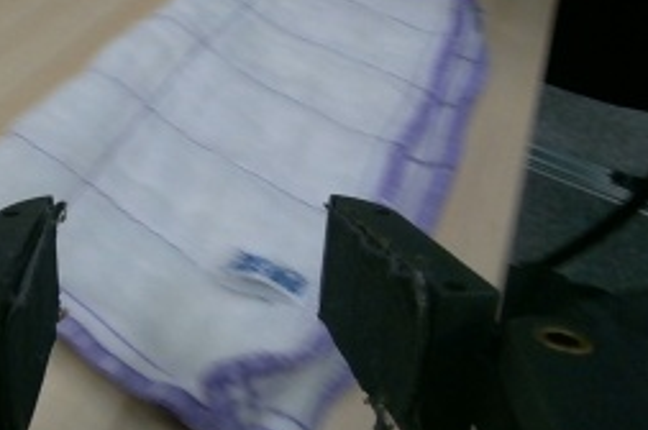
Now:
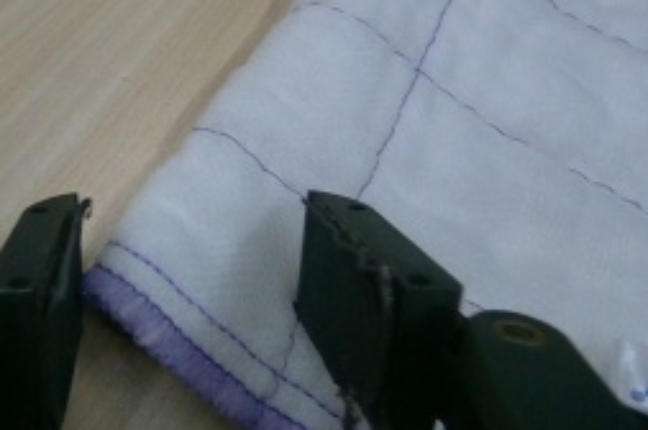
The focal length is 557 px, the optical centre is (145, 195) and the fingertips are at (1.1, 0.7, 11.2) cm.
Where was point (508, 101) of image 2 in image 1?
[204, 126]
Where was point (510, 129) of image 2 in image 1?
[202, 142]
